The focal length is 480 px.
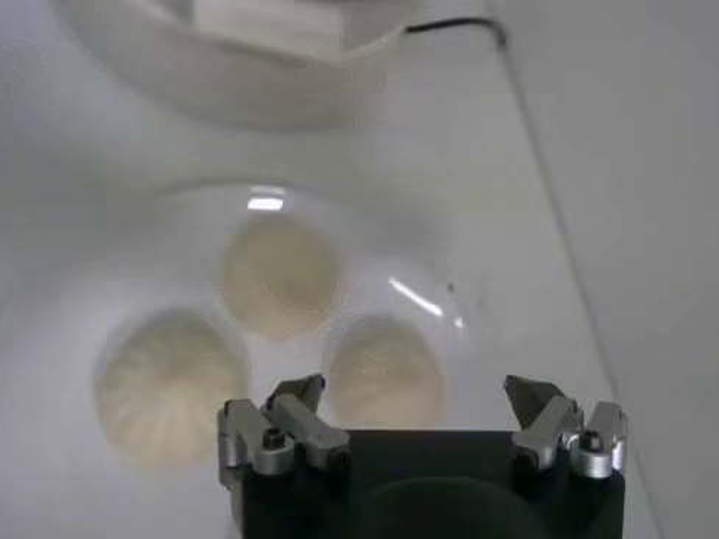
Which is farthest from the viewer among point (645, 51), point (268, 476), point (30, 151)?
point (645, 51)

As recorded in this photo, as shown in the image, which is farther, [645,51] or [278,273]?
[645,51]

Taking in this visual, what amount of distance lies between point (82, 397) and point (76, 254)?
84 mm

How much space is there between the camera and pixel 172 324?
0.312 meters

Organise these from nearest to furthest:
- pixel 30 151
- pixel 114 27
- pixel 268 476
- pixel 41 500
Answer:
pixel 268 476
pixel 41 500
pixel 30 151
pixel 114 27

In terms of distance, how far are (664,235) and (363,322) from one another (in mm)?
281

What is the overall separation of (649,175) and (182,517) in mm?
451

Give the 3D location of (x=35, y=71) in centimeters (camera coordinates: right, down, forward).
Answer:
(-21.7, -13.4, 33.7)

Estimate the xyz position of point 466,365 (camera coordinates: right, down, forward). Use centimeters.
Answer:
(8.2, 7.3, 36.1)

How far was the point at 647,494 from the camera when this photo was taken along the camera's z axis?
0.389 m

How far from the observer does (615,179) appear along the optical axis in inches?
17.63

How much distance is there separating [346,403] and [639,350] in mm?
284

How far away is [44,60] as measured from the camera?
341 mm

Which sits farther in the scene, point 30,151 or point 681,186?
point 681,186

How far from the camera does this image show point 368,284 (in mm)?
357

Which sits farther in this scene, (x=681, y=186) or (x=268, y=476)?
(x=681, y=186)

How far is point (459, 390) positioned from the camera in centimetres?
35.6

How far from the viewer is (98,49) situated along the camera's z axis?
354mm

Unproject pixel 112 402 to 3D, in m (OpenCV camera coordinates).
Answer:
(-0.145, 0.078, 0.292)

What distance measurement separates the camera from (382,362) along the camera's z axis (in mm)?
346

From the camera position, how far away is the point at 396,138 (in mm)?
406

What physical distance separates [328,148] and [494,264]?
0.549 ft

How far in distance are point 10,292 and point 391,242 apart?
244 millimetres
